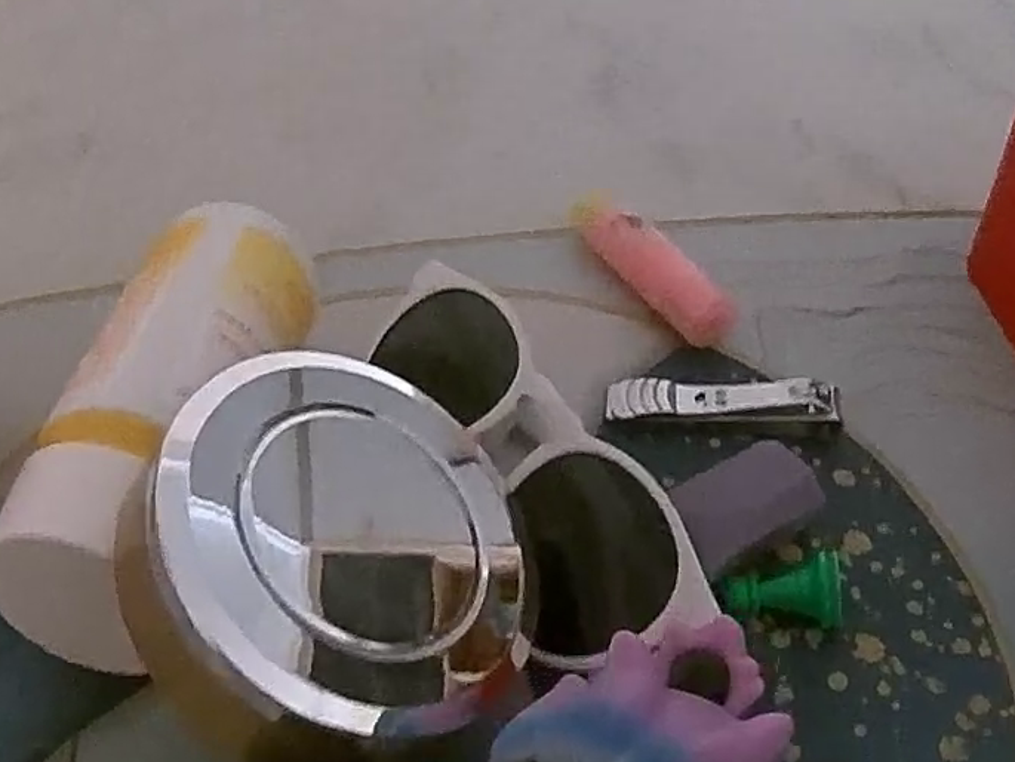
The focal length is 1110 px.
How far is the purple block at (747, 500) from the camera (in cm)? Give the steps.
Actual size ≈ 2.2 cm
Edge pixels: (726, 459), (771, 545)
Apparent size = √((771 - 726)² + (545 - 459)²) = 97 px
Distance from the camera = focal length · actual size / apparent size = 1110 · 2.2 / 97 = 25.2 cm
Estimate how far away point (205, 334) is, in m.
0.213
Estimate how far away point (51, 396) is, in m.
0.254
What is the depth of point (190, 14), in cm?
39.5
